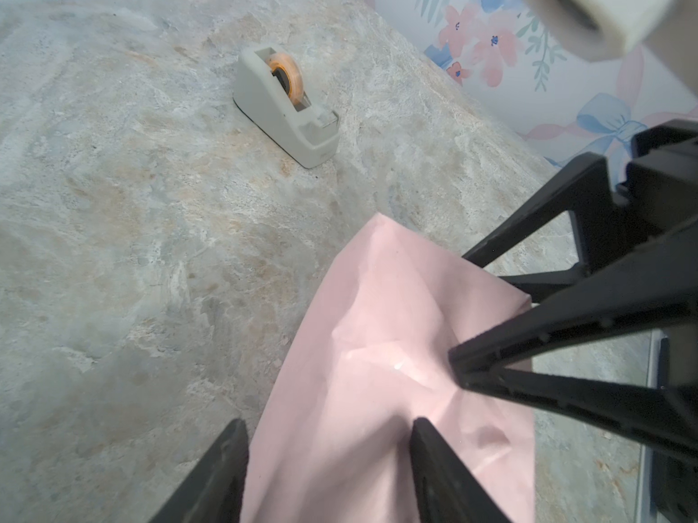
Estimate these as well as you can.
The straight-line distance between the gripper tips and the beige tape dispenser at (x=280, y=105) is 0.279 m.
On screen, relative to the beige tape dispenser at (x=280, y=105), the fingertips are lower.
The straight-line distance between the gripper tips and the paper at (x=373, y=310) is 0.041 m.
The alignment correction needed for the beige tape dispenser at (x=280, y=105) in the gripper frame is 0.046 m to the left and 0.081 m up.
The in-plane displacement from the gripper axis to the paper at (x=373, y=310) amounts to 0.017 m to the right and 0.022 m up.
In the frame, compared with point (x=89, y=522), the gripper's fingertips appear higher.
